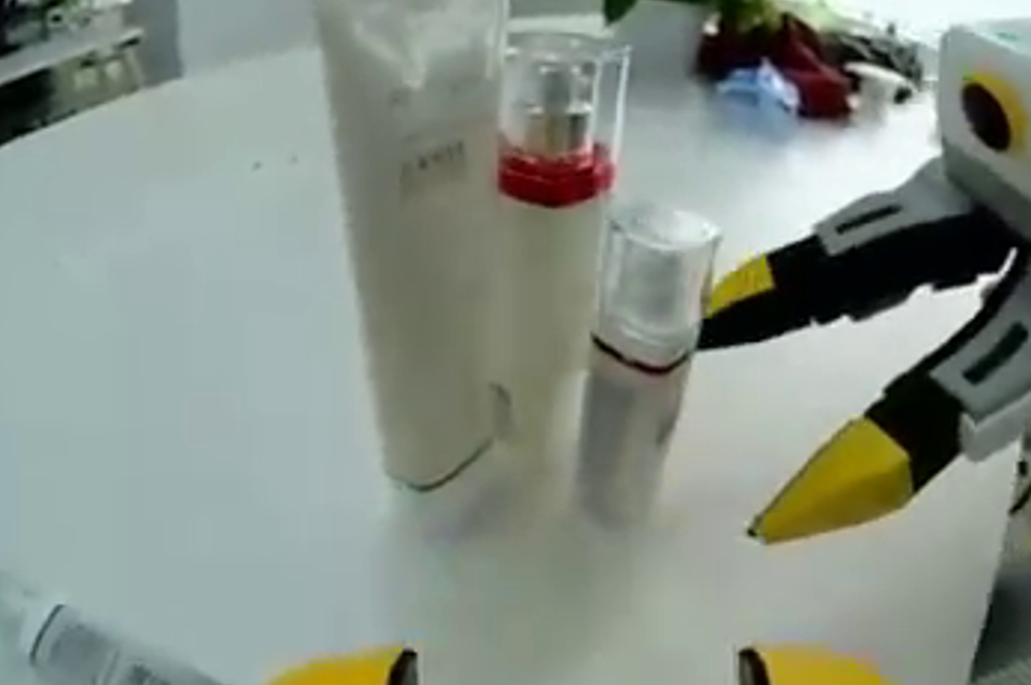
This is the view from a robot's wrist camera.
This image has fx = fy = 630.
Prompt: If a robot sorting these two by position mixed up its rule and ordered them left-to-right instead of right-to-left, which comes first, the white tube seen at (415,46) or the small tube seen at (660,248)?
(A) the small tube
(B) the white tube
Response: (B)

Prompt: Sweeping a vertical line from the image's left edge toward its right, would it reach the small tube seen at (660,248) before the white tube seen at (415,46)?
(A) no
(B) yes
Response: (A)

